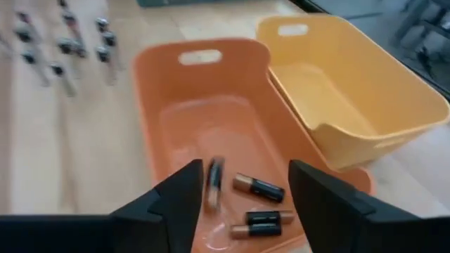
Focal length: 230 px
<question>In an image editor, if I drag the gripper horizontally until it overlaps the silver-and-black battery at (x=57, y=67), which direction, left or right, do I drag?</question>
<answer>left</answer>
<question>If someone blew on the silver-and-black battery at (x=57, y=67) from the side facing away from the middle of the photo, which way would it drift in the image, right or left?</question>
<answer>right</answer>
